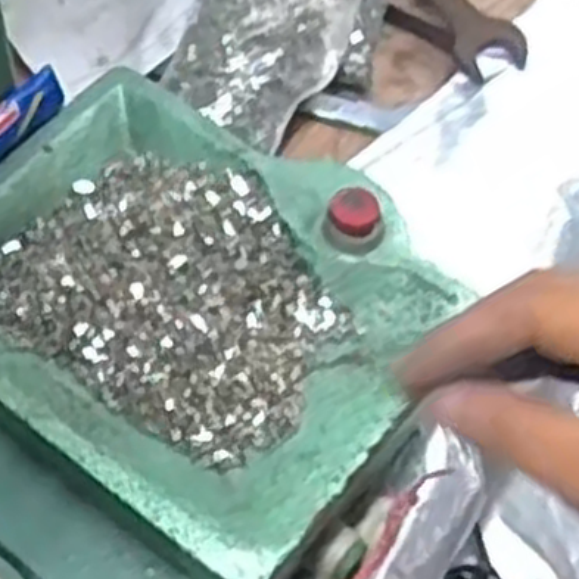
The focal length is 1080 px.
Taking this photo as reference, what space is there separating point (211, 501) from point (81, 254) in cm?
11.7

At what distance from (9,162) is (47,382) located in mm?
108

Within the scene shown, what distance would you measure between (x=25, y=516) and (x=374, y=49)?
36.1 cm

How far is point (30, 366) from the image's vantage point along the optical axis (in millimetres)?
407

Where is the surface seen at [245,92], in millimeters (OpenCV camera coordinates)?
(-23, -99, 554)

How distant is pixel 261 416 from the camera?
406mm

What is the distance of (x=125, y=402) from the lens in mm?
403

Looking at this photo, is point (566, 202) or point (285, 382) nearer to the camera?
point (285, 382)

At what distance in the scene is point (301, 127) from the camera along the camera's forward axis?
1.966ft

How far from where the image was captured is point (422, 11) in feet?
2.12

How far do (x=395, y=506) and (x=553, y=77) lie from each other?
0.31 meters

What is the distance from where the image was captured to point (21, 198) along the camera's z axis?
450 millimetres

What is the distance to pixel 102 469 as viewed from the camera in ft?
1.25

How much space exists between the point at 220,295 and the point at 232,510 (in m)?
0.09

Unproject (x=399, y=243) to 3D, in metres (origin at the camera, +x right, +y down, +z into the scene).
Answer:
(0.045, -0.018, 0.450)

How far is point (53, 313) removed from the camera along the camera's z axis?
420 mm

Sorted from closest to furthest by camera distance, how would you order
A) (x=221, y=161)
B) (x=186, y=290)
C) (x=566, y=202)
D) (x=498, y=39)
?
1. (x=186, y=290)
2. (x=221, y=161)
3. (x=566, y=202)
4. (x=498, y=39)

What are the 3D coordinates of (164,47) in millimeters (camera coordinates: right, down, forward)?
(-68, -129, 589)

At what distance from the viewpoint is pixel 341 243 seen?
0.45 metres

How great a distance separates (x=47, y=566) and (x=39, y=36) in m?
0.33

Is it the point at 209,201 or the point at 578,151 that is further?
the point at 578,151

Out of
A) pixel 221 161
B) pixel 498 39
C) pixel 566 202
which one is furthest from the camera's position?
pixel 498 39
